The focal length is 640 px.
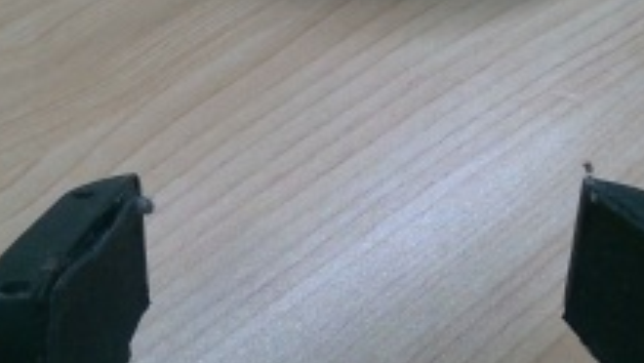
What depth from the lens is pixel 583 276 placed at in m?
0.09

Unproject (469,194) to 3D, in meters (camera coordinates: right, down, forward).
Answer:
(0.035, 0.003, 0.154)

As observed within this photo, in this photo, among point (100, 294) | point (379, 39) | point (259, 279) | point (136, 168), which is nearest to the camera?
point (100, 294)

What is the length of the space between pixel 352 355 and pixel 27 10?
0.524ft

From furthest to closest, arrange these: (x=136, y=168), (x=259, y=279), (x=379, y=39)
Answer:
(x=379, y=39) → (x=136, y=168) → (x=259, y=279)

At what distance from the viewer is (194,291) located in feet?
0.47

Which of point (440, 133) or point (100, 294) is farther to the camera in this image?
point (440, 133)

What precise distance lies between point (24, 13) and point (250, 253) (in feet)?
0.41

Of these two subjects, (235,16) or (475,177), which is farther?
(235,16)

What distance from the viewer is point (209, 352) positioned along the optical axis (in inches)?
5.29

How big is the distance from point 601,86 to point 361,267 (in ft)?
0.28

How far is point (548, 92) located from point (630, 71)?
0.93 inches

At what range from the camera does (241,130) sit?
171mm

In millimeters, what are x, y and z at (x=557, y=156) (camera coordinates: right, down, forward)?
(58, -6, 160)

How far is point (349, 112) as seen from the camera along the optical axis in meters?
0.17

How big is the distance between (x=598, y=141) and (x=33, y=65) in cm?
16.3

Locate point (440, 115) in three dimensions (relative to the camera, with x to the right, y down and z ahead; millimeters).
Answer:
(31, -17, 170)

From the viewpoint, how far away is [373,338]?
0.13 meters

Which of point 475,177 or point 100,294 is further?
point 475,177

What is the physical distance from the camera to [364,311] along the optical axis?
0.14 m

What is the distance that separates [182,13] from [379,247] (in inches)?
4.14

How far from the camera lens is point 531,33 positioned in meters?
0.19

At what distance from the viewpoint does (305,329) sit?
136 millimetres
